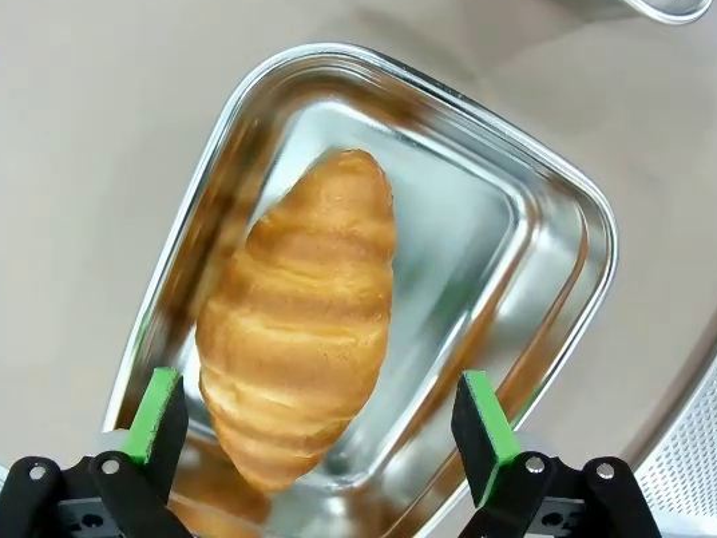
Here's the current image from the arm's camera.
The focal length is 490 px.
**Question:** distance from camera to the steel airtight container seen at 542,244, in cm?
**Answer:** It's about 16.7 centimeters away.

**Question:** Range to the golden bread seen at 302,312, in cm?
**Answer:** Roughly 15.3 centimeters from the viewpoint.

**Question:** The golden bread seen at 302,312 width, in cm?
**Answer:** 6.6 centimeters or so.

